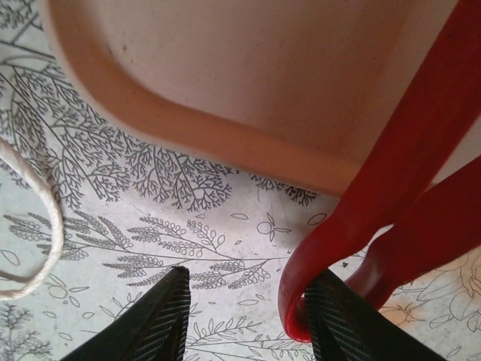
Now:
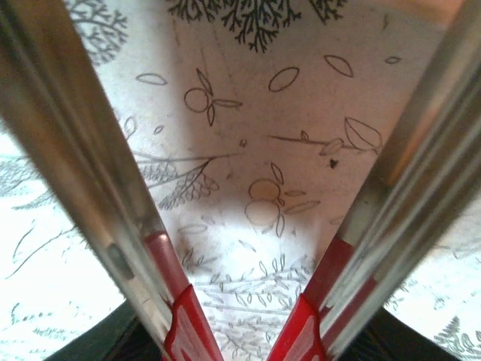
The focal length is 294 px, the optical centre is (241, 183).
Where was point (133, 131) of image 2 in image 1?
[222, 243]
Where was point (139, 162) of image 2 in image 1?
[222, 260]
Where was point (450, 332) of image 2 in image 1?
out of view
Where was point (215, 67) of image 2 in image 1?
[278, 212]
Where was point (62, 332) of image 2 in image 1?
out of view
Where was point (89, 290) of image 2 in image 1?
hidden
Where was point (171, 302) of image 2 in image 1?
on the gripper
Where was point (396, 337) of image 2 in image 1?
on the gripper
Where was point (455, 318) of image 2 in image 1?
out of view
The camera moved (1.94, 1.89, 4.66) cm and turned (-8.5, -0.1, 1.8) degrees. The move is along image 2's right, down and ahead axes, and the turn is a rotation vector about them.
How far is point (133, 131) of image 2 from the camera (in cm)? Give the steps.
Same point in image 1: (222, 243)
Lens distortion: small
Without the rotation = (222, 243) rotated by (8.5, 0.1, -1.8) degrees = (224, 199)
Disparity in x = 224 - 133 = 91 px
Pixels from centre = 224 - 241 = -17 px
Depth = (focal length * move right - pixels from centre * move ahead) / disparity = (294 * 1.94 - (-17) * 4.66) / 91 = (570.36 - (-79.22)) / 91 = 649.58 / 91 = 7.1 cm
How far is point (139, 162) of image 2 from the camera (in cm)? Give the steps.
Same point in image 1: (222, 260)
Lens distortion: small
Without the rotation = (222, 260) rotated by (8.5, 0.1, -1.8) degrees = (225, 215)
Disparity in x = 225 - 139 = 86 px
Pixels from centre = 225 - 241 = -16 px
Depth = (focal length * move right - pixels from centre * move ahead) / disparity = (294 * 1.94 - (-16) * 4.66) / 86 = (570.36 - (-74.56)) / 86 = 644.92 / 86 = 7.5 cm
